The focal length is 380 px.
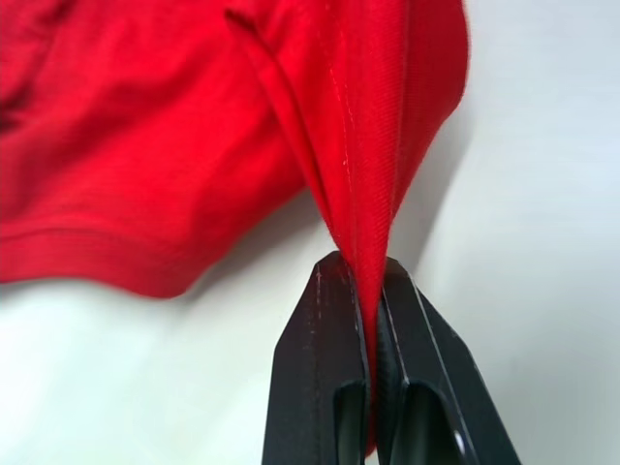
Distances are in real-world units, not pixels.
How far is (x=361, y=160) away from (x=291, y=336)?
33 mm

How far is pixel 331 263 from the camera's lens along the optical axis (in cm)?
7.8

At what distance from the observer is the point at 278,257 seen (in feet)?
0.428

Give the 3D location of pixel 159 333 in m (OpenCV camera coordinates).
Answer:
(-0.058, 0.039, 0.145)

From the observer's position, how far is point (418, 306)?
0.067 m

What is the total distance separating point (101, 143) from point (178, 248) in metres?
0.058

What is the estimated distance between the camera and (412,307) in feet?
0.217

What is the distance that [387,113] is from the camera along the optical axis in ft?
0.214

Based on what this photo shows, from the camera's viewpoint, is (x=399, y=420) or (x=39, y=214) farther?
(x=39, y=214)

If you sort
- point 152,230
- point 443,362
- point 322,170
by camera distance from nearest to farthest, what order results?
point 443,362, point 322,170, point 152,230

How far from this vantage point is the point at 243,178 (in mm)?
128

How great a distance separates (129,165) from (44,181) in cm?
4.1

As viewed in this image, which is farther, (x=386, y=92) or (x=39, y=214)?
(x=39, y=214)

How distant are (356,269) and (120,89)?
0.135 m

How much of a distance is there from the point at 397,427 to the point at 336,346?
0.054 ft

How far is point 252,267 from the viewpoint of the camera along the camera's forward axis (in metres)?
0.134

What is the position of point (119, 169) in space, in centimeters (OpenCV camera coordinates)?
(-7.2, -2.4, 14.3)

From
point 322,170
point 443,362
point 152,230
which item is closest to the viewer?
point 443,362

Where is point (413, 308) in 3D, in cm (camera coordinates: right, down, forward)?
(1.8, 1.3, 6.6)

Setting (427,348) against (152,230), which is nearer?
(427,348)

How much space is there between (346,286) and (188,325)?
91mm

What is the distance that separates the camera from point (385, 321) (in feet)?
0.214

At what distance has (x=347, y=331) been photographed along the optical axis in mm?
63
